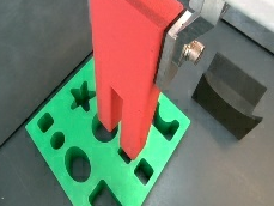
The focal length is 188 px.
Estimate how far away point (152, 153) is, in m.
0.334
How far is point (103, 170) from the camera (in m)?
0.323
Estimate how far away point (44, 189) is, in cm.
35.7
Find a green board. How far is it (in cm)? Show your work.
Location: (110, 156)
Opposite edges: (39, 110), (155, 181)
Span in the image = sqrt((155 - 39)^2 + (181 - 110)^2) = 136 px
Real span: about 23.9 cm
Distance from the camera = focal length * real span / span in the image = 188 * 23.9 / 136 = 33.0 cm
